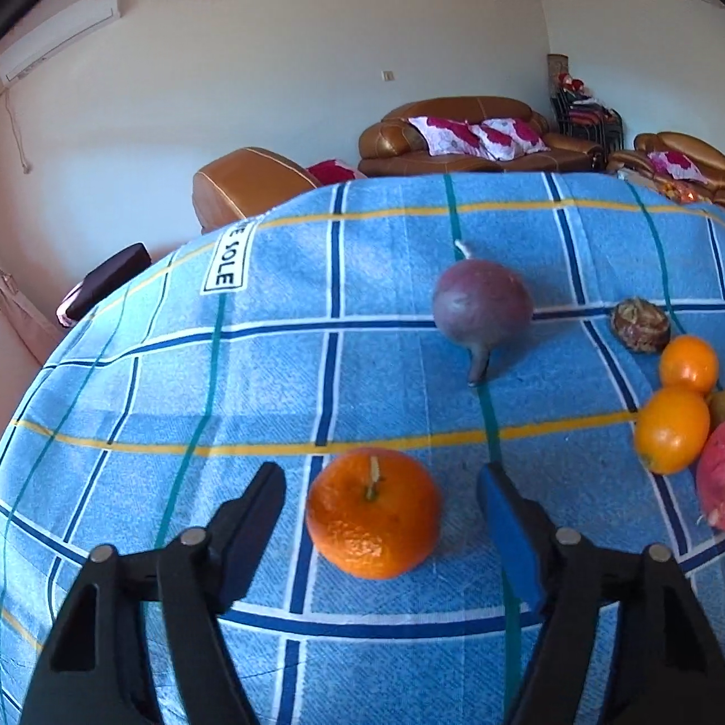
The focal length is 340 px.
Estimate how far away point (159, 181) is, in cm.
148.0
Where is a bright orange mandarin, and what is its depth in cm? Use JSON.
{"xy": [372, 512], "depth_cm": 9.6}
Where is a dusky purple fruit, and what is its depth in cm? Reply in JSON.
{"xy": [481, 307], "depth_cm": 15.1}
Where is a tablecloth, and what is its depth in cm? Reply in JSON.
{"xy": [389, 357], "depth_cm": 18.4}
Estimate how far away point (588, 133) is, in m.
2.296
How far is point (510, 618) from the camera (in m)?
0.092
